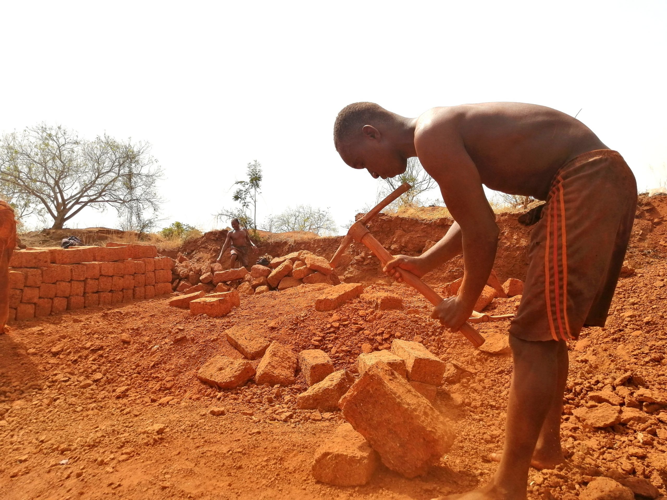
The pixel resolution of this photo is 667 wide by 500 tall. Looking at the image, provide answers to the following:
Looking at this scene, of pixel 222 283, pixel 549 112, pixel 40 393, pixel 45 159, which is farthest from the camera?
pixel 45 159

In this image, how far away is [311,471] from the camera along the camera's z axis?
1.88 metres

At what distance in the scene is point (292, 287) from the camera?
6.92 metres

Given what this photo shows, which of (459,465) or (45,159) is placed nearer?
(459,465)

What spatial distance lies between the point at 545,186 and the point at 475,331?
71 centimetres

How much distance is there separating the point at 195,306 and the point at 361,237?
3.14 meters

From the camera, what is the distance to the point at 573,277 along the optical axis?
1.43 metres

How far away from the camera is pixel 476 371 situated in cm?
277

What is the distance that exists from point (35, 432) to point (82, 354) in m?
1.33

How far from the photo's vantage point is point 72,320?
534cm

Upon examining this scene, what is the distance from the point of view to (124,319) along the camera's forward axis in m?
5.16

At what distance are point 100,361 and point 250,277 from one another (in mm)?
4636

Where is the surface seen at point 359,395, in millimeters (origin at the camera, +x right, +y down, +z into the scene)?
(121, 675, 1873)

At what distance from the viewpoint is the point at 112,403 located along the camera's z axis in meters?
2.98

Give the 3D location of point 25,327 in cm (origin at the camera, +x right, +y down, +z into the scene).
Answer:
(-384, 97, 504)

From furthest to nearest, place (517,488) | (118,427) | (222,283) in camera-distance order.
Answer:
1. (222,283)
2. (118,427)
3. (517,488)

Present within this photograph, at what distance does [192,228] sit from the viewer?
610 inches

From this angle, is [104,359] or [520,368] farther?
[104,359]

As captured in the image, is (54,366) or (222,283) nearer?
(54,366)

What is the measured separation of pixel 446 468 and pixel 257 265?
6.82 m

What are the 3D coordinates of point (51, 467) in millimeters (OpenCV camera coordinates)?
(-1514, 1169, 2168)

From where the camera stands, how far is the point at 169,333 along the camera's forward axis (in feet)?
13.4

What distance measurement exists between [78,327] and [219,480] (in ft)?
12.3
